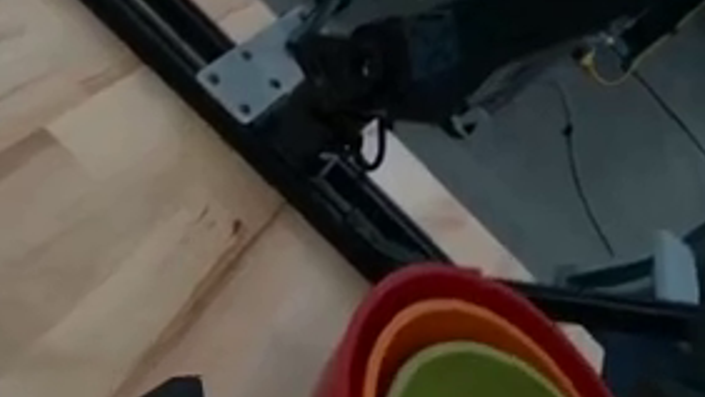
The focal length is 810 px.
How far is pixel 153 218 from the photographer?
51.0cm

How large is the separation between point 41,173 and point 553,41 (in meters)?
0.307

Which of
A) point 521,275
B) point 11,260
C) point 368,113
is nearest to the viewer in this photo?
point 11,260

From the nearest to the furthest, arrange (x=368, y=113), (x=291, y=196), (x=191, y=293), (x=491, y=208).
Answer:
(x=191, y=293)
(x=368, y=113)
(x=291, y=196)
(x=491, y=208)

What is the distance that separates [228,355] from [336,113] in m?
0.187

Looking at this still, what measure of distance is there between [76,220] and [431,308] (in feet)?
0.694

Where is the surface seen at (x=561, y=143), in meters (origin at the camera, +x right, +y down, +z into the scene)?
(0.853, -0.219, 3.334)

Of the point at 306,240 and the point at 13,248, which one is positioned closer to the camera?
the point at 13,248

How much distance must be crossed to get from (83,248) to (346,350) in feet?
0.570

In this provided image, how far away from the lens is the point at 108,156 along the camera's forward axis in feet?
1.691

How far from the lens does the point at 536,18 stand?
483mm

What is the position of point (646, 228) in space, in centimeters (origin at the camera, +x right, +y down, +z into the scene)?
(123.3, 13.0, 338.8)

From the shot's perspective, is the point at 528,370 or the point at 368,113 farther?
the point at 368,113

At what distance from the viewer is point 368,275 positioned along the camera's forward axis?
2.006 feet

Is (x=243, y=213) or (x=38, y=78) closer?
(x=38, y=78)

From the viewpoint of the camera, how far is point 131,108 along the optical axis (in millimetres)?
556

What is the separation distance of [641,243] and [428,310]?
118.77 inches

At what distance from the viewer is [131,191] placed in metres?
0.510

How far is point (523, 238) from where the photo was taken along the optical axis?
104.97 inches

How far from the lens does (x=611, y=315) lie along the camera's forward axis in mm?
565

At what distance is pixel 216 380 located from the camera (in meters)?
0.466

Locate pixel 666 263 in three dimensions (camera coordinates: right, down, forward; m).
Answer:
(0.543, 0.114, 1.389)

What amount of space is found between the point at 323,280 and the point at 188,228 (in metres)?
0.109
